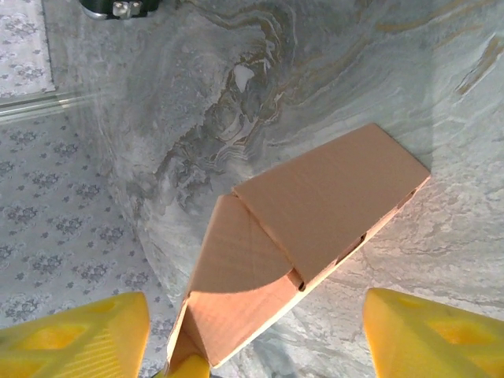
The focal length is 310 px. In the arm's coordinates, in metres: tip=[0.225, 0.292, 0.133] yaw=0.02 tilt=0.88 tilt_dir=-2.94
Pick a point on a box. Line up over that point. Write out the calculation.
Box: at (315, 205)
Spot straight below the gripper: (290, 280)
Gap right in the image ≈ -0.012 m (measured in the arm's xy plane; from this camera angle, the point appears right of the landing spot)
Gap up in the image ≈ 0.011 m
Image right, in the arm's axes = (cos(yaw), sin(yaw)) = (cos(0.02), sin(0.02)) = (1.000, 0.020)
Image up, in the arm's axes = (-sin(yaw), cos(yaw)) = (-0.020, 1.000)
Move = gap right · image right + gap up · image up = -0.012 · (1.000, 0.020) + 0.011 · (-0.020, 1.000) = (-0.012, 0.011) m
Target = tip + move = (0.225, 0.292) + (-0.012, 0.011) = (0.213, 0.303) m
Length of the move = √((-0.012)² + 0.011²) = 0.016 m
Lined up already (within 0.02 m)? 0.016 < 0.02, so yes
